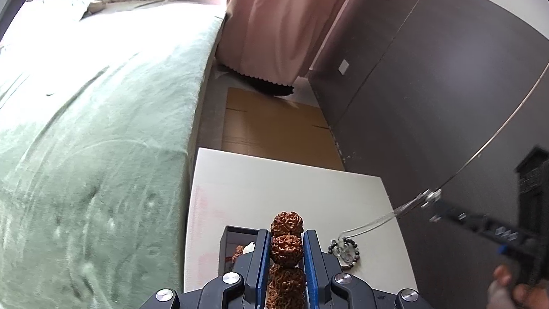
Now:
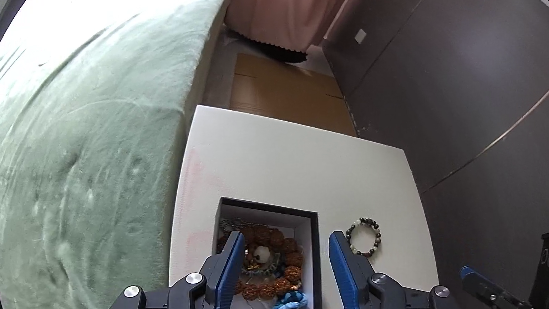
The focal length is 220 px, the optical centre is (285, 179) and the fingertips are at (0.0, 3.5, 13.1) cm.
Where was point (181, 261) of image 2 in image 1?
[194, 277]
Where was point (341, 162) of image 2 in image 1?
[323, 193]
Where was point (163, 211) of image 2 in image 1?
[176, 237]
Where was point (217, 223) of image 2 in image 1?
[223, 246]
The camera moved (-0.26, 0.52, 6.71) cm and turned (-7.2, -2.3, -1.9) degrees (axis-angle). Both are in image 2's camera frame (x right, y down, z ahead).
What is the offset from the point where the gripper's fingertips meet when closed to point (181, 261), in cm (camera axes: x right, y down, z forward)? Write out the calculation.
Same point in image 1: (194, 277)
Lens distortion: noticeable, but triangulation still works here
With the camera's turn undone = (194, 277) rotated by (7.2, 2.3, 1.9) degrees = (205, 242)
Parallax in x = 205 - 181 = 24 px
Pixels from centre = 205 - 285 = -80 px
Depth = (focal length * move right - pixels from centre * move ahead) / parallax = (220 * (-0.26) - (-80) * 6.71) / 24 = (-57.2 - (-536.8)) / 24 = 479.6 / 24 = 20.0 cm
Right of the camera: about -10.9 cm
Down from the camera: about 8.6 cm
From the fingertips = (right, down, depth) - fingertips = (-10.9, 8.6, 20.0) - (0.0, 3.5, 13.1) = (-10.9, 5.1, 6.9) cm
Would the fingertips close on that exact spot? no
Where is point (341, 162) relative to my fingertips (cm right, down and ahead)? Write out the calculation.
Same point in image 1: (323, 193)
Lens distortion: small
With the camera's turn undone = (323, 193) rotated by (7.2, 2.3, 1.9) degrees = (332, 167)
Parallax in x = 332 - 341 = -9 px, too small to triangulate
Depth: about 36.5 cm
Right of the camera: about 9.5 cm
Down from the camera: about -3.0 cm
From the fingertips = (right, down, depth) - fingertips = (9.5, -3.0, 36.5) - (0.0, 3.5, 13.1) = (9.5, -6.5, 23.4) cm
Would the fingertips close on that exact spot? no
